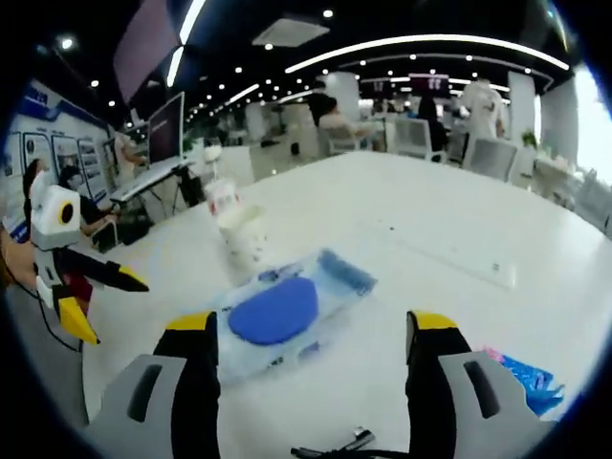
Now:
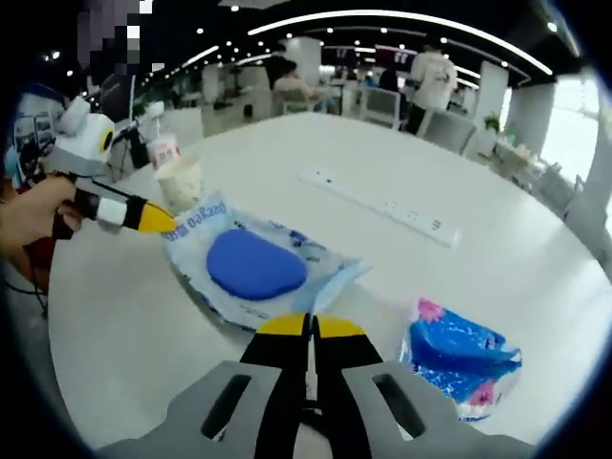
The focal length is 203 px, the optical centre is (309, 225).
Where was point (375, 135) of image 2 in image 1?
[426, 172]
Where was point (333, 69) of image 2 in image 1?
[371, 102]
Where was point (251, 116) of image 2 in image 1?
[299, 153]
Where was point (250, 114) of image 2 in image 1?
[297, 152]
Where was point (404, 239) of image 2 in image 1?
[467, 286]
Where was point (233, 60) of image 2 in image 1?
[275, 98]
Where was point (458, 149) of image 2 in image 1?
[503, 175]
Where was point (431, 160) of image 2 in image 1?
[483, 194]
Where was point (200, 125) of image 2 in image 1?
[249, 164]
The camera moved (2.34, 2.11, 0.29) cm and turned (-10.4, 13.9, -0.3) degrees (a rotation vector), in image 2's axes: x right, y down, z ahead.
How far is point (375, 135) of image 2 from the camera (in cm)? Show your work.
In image 1: (426, 172)
Lens distortion: too large to triangulate
Depth ≈ 61.6 cm
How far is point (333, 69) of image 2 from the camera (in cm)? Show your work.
In image 1: (371, 102)
Lens distortion: too large to triangulate
Depth ≈ 251.4 cm
